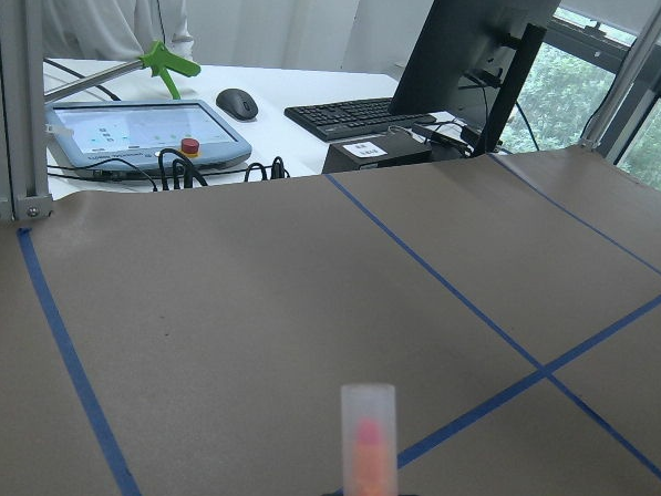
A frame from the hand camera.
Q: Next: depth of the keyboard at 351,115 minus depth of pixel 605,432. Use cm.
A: around 75 cm
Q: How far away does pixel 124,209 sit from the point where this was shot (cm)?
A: around 56 cm
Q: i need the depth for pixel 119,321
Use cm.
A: around 43 cm
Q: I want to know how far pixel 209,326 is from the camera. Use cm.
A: around 46 cm
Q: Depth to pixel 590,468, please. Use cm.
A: around 44 cm
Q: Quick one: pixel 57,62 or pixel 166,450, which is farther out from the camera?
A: pixel 57,62
